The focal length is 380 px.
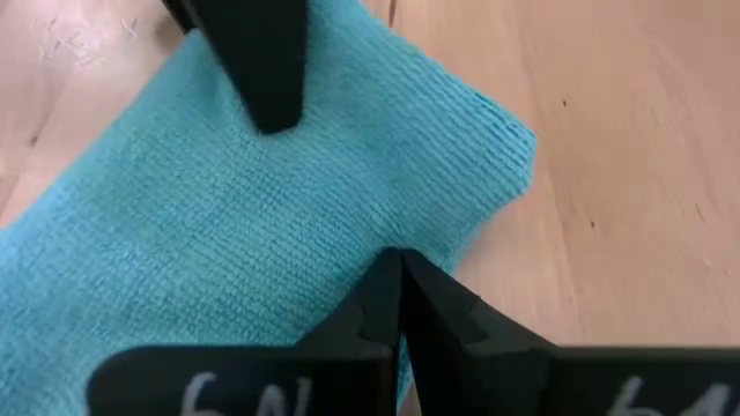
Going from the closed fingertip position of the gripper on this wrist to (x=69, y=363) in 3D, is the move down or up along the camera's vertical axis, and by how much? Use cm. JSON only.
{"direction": "down", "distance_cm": 2.0}

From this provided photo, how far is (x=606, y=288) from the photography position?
0.097 m

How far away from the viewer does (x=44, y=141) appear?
5.04 inches

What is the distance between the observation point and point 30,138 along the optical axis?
0.129 m

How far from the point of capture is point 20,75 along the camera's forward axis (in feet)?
0.462

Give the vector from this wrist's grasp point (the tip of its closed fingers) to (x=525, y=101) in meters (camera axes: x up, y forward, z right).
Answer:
(0.053, 0.012, 0.040)

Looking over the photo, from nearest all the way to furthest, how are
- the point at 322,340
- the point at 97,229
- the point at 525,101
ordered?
the point at 322,340
the point at 97,229
the point at 525,101

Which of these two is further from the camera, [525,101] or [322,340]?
[525,101]

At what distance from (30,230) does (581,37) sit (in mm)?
177

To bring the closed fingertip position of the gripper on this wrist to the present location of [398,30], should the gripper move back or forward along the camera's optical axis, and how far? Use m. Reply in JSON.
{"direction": "forward", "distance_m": 0.028}

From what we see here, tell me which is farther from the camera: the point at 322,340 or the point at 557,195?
the point at 557,195

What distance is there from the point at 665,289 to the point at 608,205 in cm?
2.5

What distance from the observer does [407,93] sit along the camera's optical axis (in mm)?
105

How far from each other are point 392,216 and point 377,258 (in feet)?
0.041

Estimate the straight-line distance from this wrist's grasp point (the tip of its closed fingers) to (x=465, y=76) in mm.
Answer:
69

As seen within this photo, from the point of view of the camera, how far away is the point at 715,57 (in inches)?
4.81

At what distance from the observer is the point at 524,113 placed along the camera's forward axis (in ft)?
0.391

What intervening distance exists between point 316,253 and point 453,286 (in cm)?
3.9

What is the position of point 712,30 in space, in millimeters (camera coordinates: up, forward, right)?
(60, 126, 116)

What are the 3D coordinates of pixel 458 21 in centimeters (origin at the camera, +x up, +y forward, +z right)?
(6.8, 13.6, 3.2)

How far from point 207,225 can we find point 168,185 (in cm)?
1.6

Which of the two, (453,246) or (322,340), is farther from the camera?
(453,246)

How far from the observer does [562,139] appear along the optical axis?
115mm

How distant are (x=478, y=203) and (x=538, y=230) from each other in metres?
0.019

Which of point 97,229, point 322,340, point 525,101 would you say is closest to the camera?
point 322,340

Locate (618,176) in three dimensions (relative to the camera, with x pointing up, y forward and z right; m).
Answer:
(0.009, 0.109, 0.073)

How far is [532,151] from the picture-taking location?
103 mm
